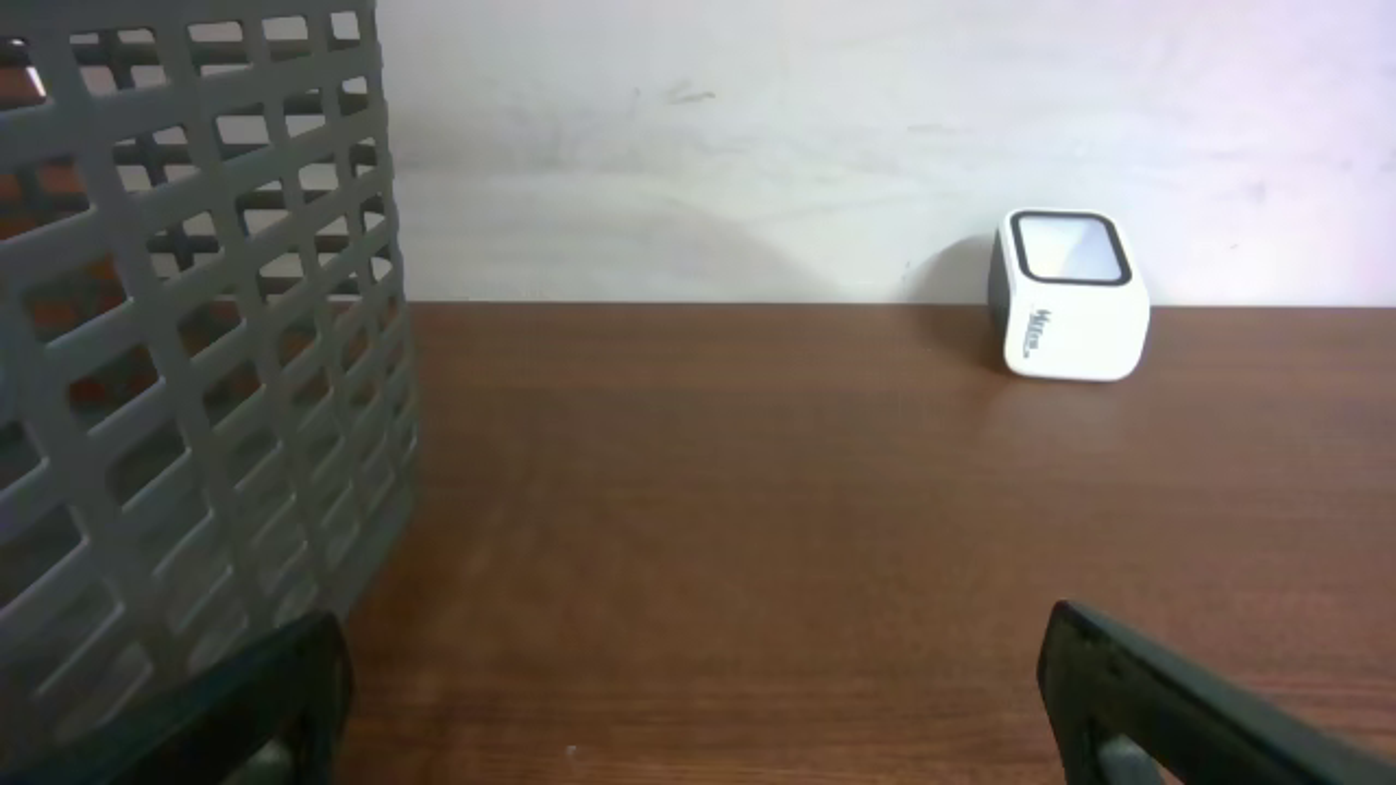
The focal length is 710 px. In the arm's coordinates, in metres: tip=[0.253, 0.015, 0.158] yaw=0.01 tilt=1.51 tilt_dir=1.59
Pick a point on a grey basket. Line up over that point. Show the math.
Grey basket: at (210, 389)
Where the gripper would land: below the image
Offset right in the image ≈ -0.150 m
Offset up in the image ≈ 0.120 m
Image right, in the arm's axes = (cos(yaw), sin(yaw)) = (cos(0.01), sin(0.01)) = (1.000, 0.010)
Image up, in the arm's axes = (-sin(yaw), cos(yaw)) = (-0.010, 1.000)
Move = offset right × image right + offset up × image up = -0.150 × (1.000, 0.010) + 0.120 × (-0.010, 1.000) = (-0.151, 0.118) m
New position = tip + move = (0.253, 0.015) + (-0.151, 0.118) = (0.102, 0.133) m
Length of the move = √((-0.151)² + 0.118²) = 0.192 m
Lined up to begin with (within 0.02 m)? 0.192 ≥ 0.02, so no
